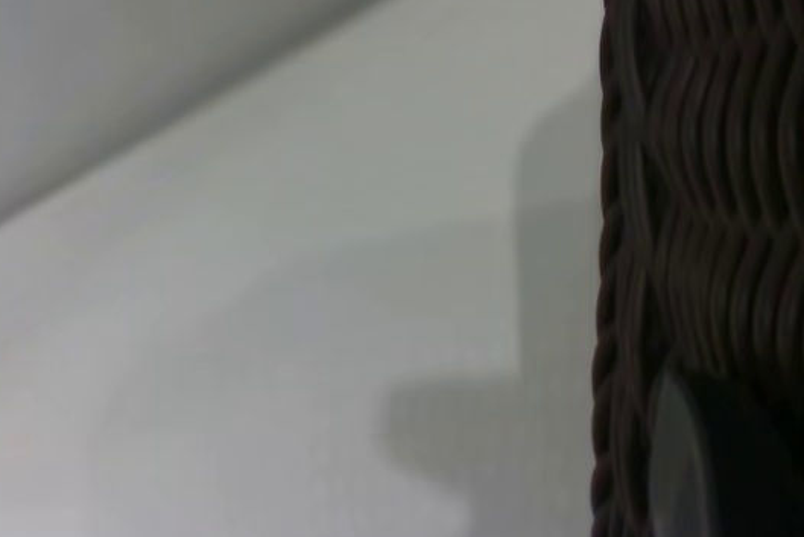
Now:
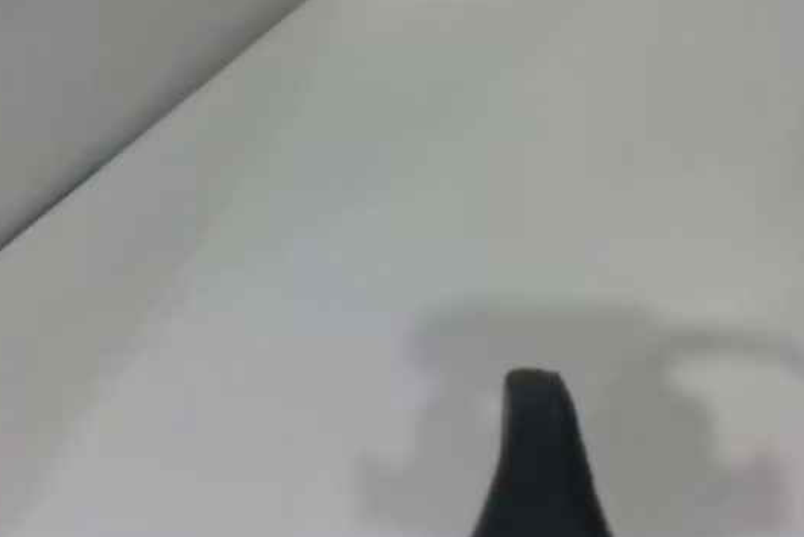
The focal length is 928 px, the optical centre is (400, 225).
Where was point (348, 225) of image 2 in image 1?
[172, 397]
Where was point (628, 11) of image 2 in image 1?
[557, 192]
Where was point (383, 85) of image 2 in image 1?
[252, 228]
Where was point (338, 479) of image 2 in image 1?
out of view
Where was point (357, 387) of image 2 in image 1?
out of view
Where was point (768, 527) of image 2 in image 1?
out of view
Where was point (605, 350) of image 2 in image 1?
out of view
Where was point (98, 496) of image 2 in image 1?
out of view
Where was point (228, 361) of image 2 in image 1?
out of view
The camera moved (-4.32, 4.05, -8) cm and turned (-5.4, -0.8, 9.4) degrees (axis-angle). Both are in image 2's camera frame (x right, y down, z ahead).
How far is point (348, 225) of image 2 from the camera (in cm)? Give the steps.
Same point in image 1: (172, 397)
Lens distortion: small
With the camera's turn undone = (172, 397) rotated by (5.4, 0.8, -9.4) degrees = (212, 341)
Shift in x = 212 - 348 = -136 px
Pixels from centre = 212 - 400 = -188 px
Depth = (focal length · move right - pixels from centre · move ahead) / shift = (928 · (-4.32) - (-188) · (-8)) / (-136) = (-4008.96 - 1504) / (-136) = -5512.96 / (-136) = 40.5 cm
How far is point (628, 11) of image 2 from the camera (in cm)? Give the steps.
Same point in image 1: (557, 192)
Lens distortion: small
With the camera's turn undone = (557, 192) rotated by (5.4, 0.8, -9.4) degrees = (557, 77)
Shift in x = 557 - 628 = -71 px
Pixels from centre = 557 - 400 = 157 px
Depth = (focal length · move right - pixels from centre · move ahead) / shift = (928 · (-4.32) - 157 · (-8)) / (-71) = (-4008.96 - (-1256)) / (-71) = -2752.96 / (-71) = 38.8 cm
